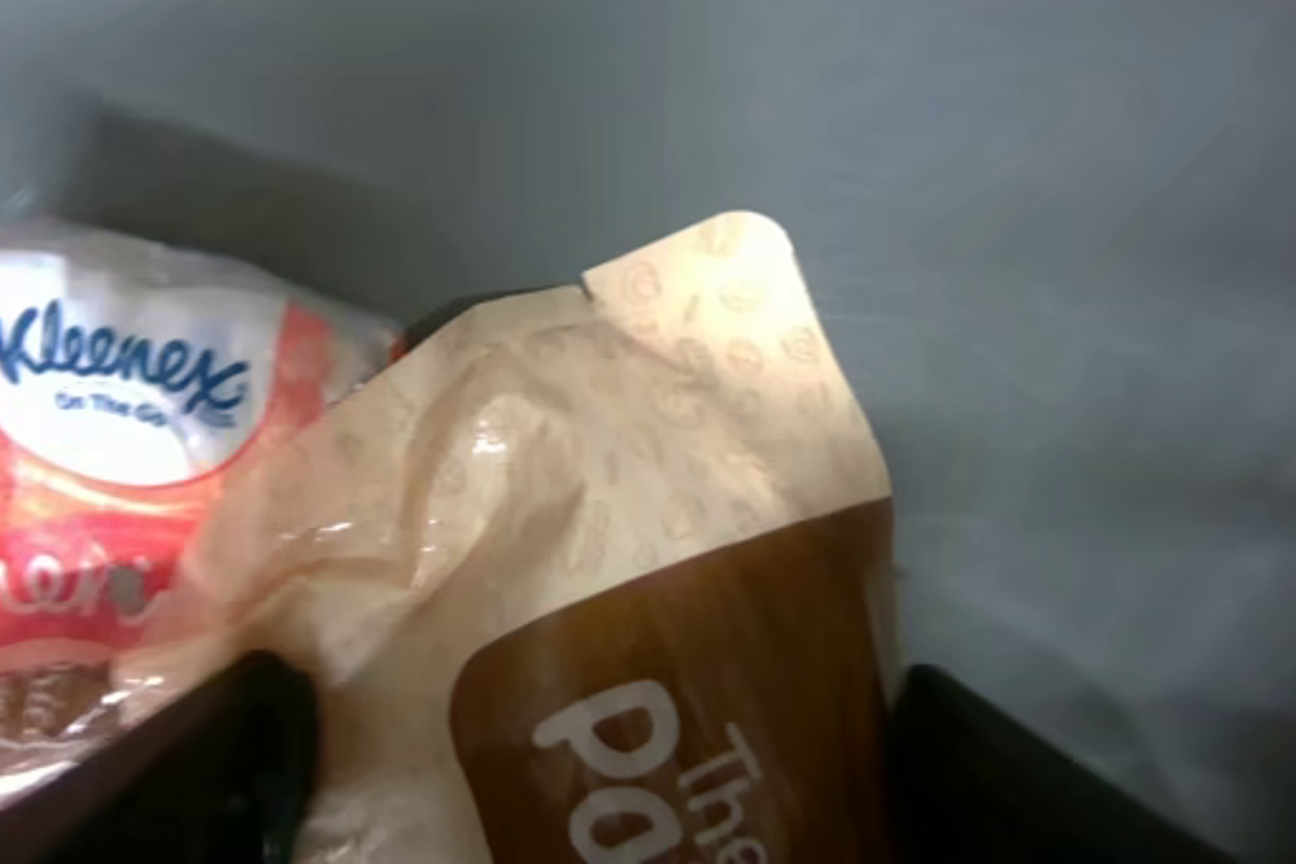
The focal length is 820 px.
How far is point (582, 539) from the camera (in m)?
0.086
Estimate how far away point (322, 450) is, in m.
0.093
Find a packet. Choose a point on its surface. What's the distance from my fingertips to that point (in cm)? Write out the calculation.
Where the fingertips would meet: pixel (583, 703), depth: about 9.5 cm
Packet: pixel (114, 362), depth: about 8.7 cm
Ahead = object depth - fingertip depth = 8.7 - 9.5 = -0.8 cm
Right of the fingertips: about -5.0 cm
Down from the fingertips: about -3.9 cm
Straight-line distance = sqrt(ahead^2 + right^2 + down^2) = sqrt((-0.8)^2 + (-5.0)^2 + (-3.9)^2) = 6.4 cm
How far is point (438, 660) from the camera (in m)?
0.085
